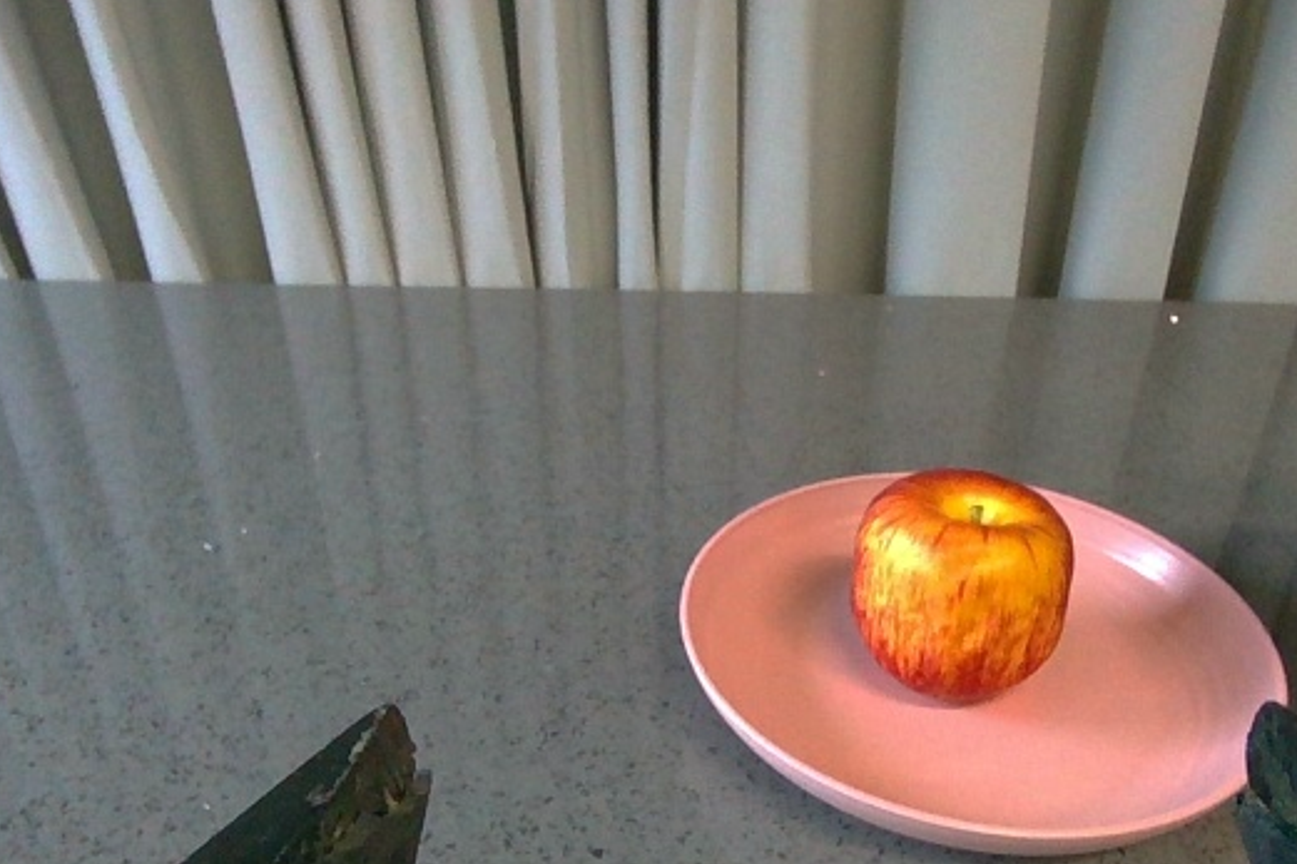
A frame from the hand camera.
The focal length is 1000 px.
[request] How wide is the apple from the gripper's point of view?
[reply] 6.5 cm.
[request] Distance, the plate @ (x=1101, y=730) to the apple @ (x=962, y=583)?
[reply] 7.5 cm.
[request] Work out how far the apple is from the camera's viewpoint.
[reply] 29.2 cm.
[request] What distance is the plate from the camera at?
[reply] 31.7 cm.
